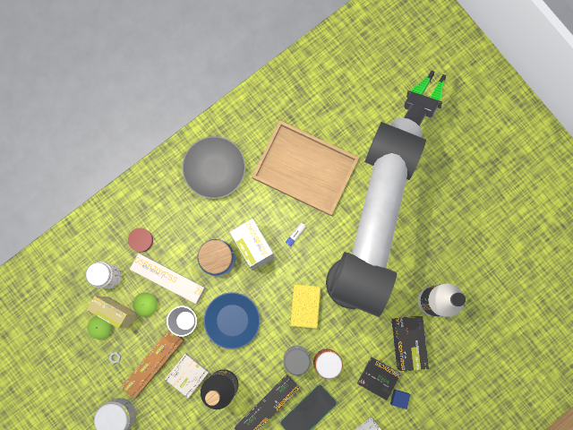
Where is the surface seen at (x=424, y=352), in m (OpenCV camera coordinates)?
(0.336, 0.334, 1.884)

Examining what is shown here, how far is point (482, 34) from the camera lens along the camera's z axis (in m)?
2.063

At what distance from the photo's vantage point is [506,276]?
1.986m

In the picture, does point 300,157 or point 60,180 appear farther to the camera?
point 60,180

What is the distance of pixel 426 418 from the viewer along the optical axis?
76.49 inches

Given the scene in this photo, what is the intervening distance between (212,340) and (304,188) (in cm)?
45.4

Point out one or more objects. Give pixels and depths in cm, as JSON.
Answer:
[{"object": "sponge", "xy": [305, 306], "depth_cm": 193.7}, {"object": "phone", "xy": [309, 410], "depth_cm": 193.7}]

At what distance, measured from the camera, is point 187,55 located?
278.5 cm

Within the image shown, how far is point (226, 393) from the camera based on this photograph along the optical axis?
1.735 metres

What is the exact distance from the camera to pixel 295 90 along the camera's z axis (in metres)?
2.044

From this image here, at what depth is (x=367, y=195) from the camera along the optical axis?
5.578ft

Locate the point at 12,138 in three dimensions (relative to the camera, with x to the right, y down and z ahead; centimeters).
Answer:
(-97.3, -27.1, 274.8)

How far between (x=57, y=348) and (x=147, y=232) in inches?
14.51

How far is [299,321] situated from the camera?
193.3 centimetres

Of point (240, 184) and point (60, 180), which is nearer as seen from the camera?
point (240, 184)

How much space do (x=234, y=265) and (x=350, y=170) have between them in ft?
1.264

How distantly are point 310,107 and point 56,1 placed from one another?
127.9 cm
